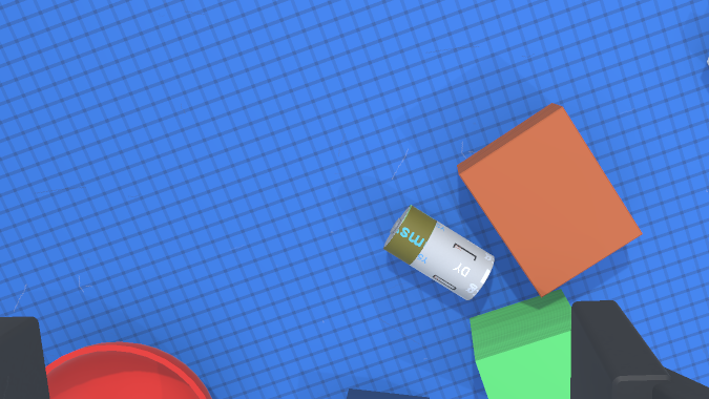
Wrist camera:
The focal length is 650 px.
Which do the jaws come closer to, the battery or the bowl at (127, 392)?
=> The battery
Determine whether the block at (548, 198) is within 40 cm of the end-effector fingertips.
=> Yes
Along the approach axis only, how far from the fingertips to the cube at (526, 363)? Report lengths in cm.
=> 16.8 cm
